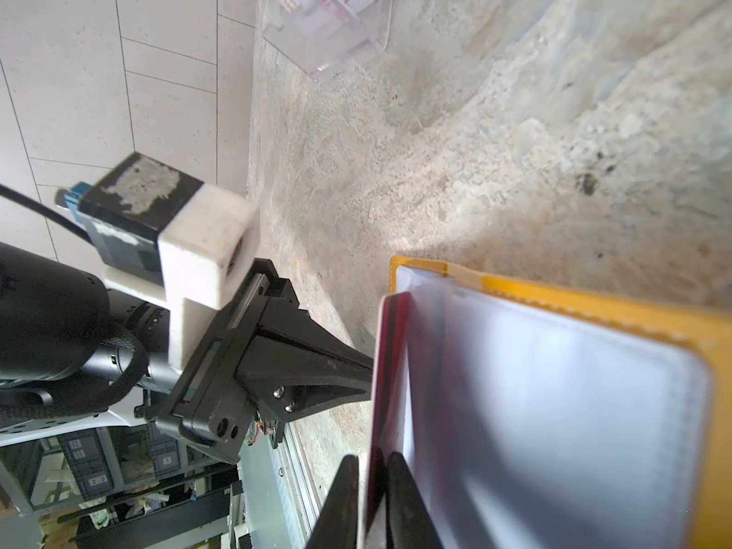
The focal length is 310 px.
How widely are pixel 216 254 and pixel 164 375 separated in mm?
106

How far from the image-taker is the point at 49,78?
0.448 m

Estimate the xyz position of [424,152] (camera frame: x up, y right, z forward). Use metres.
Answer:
(0.055, 0.028, 0.154)

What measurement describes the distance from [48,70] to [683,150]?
0.673 metres

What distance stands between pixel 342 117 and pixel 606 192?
0.607ft

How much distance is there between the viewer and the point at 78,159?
1.641 feet

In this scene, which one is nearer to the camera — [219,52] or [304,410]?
[304,410]

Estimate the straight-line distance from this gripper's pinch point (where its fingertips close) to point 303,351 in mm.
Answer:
75

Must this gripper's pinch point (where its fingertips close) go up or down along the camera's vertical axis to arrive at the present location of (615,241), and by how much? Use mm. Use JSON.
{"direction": "up", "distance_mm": 65}

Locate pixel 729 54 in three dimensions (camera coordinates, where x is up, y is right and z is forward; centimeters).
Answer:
(4.4, 7.8, 7.0)

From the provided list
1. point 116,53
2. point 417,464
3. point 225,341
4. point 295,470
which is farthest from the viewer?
point 116,53

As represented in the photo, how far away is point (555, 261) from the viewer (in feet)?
0.327

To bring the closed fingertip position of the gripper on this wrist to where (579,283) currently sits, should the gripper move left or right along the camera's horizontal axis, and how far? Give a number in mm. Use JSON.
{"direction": "right", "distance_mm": 66}

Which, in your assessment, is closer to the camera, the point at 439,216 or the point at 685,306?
the point at 685,306

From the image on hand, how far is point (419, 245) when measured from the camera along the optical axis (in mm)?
158

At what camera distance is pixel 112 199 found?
0.094 metres

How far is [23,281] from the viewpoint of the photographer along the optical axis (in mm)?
131

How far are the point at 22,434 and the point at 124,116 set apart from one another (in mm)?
481

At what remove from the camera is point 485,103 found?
0.124 m

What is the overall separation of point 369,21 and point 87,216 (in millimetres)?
172

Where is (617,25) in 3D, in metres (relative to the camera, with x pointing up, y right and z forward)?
(0.062, 0.068, 0.088)

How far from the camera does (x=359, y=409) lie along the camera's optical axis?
0.217 meters

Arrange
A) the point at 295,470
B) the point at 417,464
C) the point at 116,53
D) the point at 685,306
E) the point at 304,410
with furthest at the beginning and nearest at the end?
the point at 116,53 > the point at 295,470 > the point at 304,410 > the point at 417,464 > the point at 685,306

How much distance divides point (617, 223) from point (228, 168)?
2.062 feet

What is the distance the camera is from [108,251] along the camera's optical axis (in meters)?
0.100

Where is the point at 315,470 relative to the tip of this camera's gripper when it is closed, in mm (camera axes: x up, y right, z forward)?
(-129, -50, 208)
